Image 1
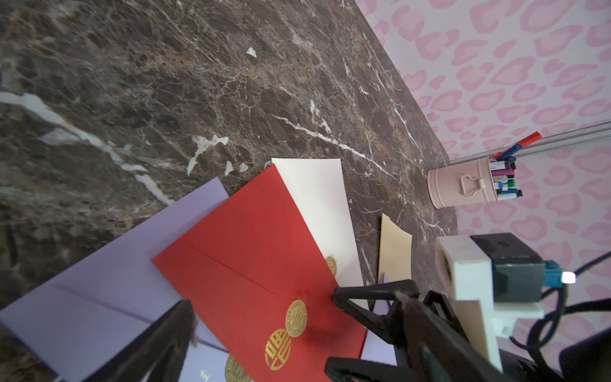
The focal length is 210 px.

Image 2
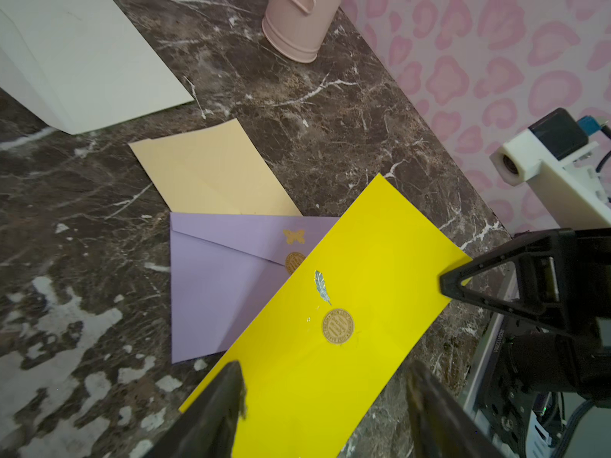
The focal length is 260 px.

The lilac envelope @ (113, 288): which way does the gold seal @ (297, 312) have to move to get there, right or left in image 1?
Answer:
Left
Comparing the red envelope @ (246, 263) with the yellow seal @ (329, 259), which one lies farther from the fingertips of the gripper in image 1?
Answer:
The yellow seal
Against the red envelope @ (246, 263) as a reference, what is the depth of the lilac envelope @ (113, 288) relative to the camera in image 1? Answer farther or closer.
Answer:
Closer
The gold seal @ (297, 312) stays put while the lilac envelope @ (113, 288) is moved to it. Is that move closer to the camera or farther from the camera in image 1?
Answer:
Farther
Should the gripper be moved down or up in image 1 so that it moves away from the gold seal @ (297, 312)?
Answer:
Up
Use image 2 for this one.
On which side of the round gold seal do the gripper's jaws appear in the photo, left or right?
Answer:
Left
